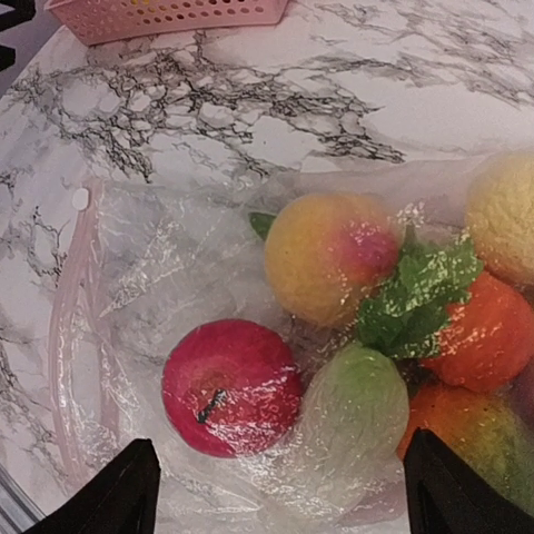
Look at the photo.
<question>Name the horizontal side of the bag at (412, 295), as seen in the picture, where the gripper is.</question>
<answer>Left.</answer>
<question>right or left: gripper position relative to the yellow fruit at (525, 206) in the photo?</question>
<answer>Left.</answer>
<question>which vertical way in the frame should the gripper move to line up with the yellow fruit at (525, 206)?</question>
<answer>Up.</answer>
